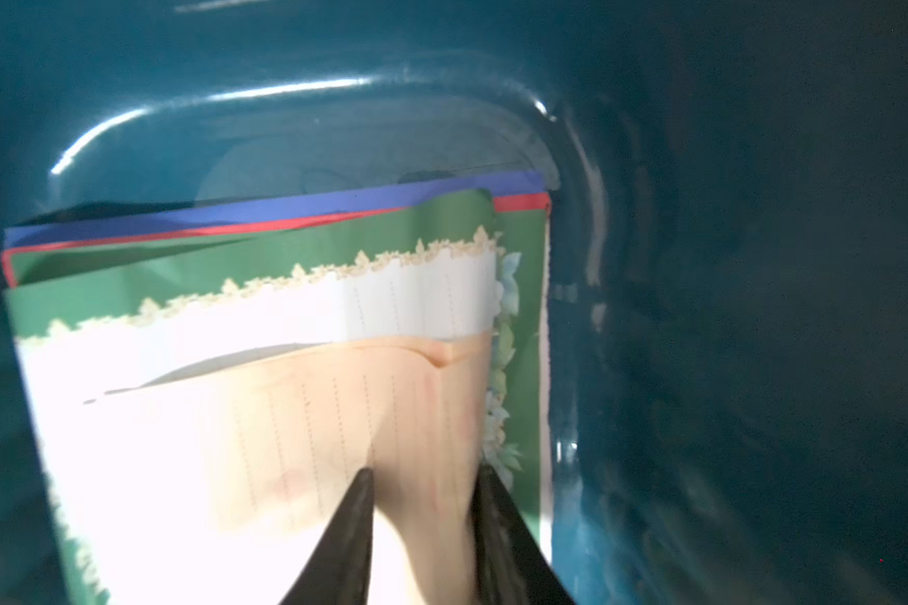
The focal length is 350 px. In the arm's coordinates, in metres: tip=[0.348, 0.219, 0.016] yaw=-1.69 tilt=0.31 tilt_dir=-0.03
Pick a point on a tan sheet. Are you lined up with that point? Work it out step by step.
Tan sheet: pixel (339, 415)
Going straight down, the gripper lands at: (430, 488)
Offset right in the image ≈ -0.021 m
Offset up in the image ≈ 0.025 m
Image right, in the arm's axes = (cos(yaw), sin(yaw)) = (cos(-1.69), sin(-1.69)) = (-0.119, -0.993)
Image up, in the arm's axes = (-sin(yaw), cos(yaw)) = (0.993, -0.119)
Move = offset right × image right + offset up × image up = -0.021 × (-0.119, -0.993) + 0.025 × (0.993, -0.119) = (0.027, 0.018) m
New position = tip + move = (0.348, 0.219) + (0.027, 0.018) = (0.375, 0.237) m
Distance to move = √(0.027² + 0.018²) = 0.032 m
Lined up (within 0.02 m)? 0.032 ≥ 0.02, so no
